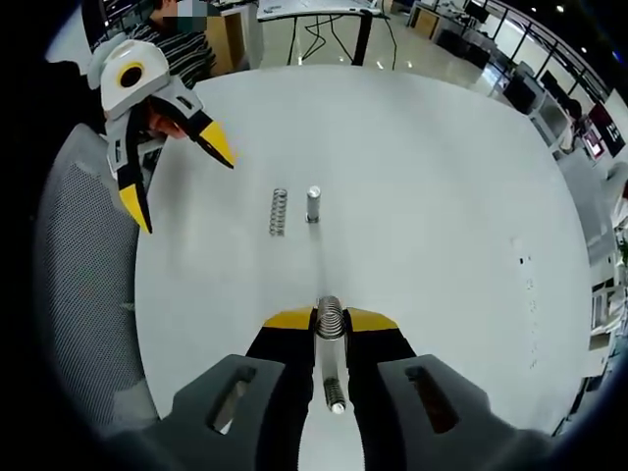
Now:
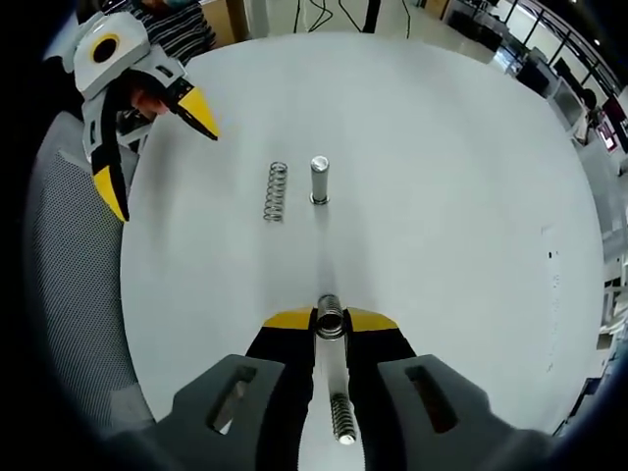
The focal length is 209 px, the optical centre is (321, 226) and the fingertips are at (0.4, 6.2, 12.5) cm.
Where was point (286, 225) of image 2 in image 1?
[286, 239]
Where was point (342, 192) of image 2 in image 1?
[335, 210]
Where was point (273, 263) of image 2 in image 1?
[274, 272]
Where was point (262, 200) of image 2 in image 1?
[267, 219]
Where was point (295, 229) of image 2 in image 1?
[294, 242]
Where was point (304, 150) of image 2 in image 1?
[301, 177]
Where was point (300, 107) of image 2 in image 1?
[297, 137]
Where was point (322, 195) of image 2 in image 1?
[315, 215]
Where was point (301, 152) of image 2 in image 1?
[298, 178]
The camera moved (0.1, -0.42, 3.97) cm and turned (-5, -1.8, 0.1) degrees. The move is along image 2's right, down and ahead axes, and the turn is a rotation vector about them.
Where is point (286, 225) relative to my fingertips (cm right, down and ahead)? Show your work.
Same point in image 1: (286, 239)
Lens distortion: small
With the camera's turn undone = (286, 239) rotated by (5, 1.8, -0.1) degrees = (293, 221)
Shift in x = 293 - 286 = 7 px, too small to triangulate
Depth ≈ 17.8 cm
Right of the camera = (x - centre x) · depth / focal length = (286 - 321) · 17.8 / 209 = -3.0 cm
Down from the camera = (y - centre y) · depth / focal length = (225 - 226) · 17.8 / 209 = -0.1 cm
Offset = (right, down, depth) - fingertips = (-3.0, -0.1, 17.8) - (0.4, 6.2, 12.5) = (-3.4, -6.3, 5.3) cm
If I closed now, would that point be between the fingertips? no
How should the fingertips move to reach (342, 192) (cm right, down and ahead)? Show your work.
Same point in image 1: (335, 210)
Lens distortion: small
With the camera's turn undone = (335, 210) rotated by (5, 1.8, -0.1) degrees = (342, 191)
Shift in y = 191 - 192 = -1 px, too small to triangulate
Depth ≈ 19.0 cm
Right of the camera = (x - centre x) · depth / focal length = (342 - 321) · 19.0 / 209 = 1.9 cm
Down from the camera = (y - centre y) · depth / focal length = (192 - 226) · 19.0 / 209 = -3.1 cm
Offset = (right, down, depth) - fingertips = (1.9, -3.1, 19.0) - (0.4, 6.2, 12.5) = (1.5, -9.3, 6.5) cm
If I closed now, would that point be between the fingertips? no
